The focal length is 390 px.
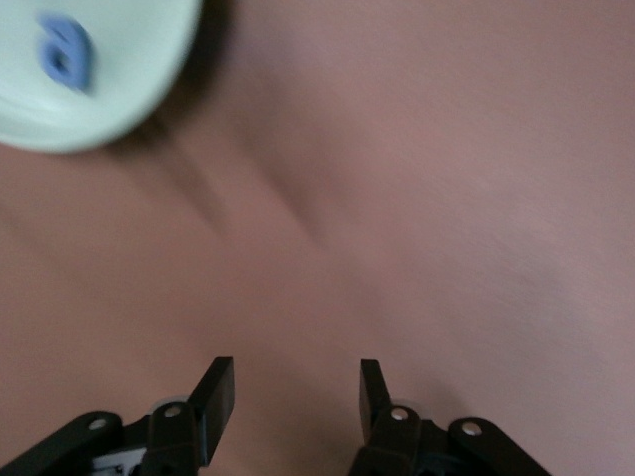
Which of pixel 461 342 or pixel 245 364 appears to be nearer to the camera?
pixel 461 342

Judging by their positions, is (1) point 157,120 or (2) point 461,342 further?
(2) point 461,342

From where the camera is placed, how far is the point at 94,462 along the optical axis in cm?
9.9

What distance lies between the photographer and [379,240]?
0.23 m

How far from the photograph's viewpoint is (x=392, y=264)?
23.7 centimetres

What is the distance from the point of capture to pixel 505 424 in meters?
0.27

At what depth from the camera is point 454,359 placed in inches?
10.14

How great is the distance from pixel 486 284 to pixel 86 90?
10.11 inches

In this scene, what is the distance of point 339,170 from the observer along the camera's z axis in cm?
22.0

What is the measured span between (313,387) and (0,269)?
0.798 ft

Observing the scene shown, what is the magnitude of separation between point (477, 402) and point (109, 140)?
0.30 m

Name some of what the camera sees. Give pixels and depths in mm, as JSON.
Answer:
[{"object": "green plate", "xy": [137, 79], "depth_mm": 199}]

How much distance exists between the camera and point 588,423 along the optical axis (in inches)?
10.34

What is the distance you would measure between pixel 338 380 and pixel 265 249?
0.11 metres

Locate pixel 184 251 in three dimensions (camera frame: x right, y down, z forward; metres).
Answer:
(-0.087, 0.009, 0.254)

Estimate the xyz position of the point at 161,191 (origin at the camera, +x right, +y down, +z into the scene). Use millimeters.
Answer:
(-96, -29, 239)

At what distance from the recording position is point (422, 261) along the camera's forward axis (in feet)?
0.77

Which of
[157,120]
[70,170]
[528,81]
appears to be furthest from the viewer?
[70,170]
